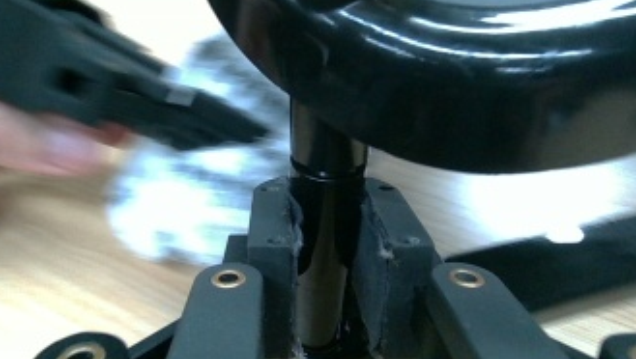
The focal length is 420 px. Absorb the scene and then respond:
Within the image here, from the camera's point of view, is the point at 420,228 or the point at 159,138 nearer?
the point at 420,228

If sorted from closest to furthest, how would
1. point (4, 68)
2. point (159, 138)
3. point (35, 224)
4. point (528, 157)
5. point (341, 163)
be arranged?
point (528, 157) → point (341, 163) → point (4, 68) → point (159, 138) → point (35, 224)

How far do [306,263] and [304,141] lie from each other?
29mm

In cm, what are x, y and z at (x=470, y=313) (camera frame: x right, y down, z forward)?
(2.3, 2.0, 6.4)

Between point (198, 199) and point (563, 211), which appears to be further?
point (563, 211)

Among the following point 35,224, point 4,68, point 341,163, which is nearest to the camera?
point 341,163

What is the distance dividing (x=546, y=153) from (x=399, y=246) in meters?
0.03

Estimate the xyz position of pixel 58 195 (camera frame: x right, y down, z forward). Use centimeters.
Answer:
(-12.1, 0.8, 18.7)

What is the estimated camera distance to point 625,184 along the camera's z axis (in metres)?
0.21

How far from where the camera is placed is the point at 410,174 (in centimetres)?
20.5

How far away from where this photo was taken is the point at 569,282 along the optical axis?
15.8cm

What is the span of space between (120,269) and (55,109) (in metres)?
0.07

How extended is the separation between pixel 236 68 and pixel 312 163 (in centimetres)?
9.9

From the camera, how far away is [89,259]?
0.521ft

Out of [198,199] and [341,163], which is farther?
[198,199]

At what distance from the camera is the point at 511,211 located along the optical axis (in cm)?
18.9

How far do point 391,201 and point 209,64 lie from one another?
0.11m

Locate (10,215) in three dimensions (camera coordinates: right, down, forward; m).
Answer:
(-0.136, 0.016, 0.176)

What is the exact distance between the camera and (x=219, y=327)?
5.9 centimetres

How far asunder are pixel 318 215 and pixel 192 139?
3.33 inches

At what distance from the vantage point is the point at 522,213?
189 millimetres

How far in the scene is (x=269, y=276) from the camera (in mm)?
76

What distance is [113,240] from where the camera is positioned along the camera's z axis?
168mm
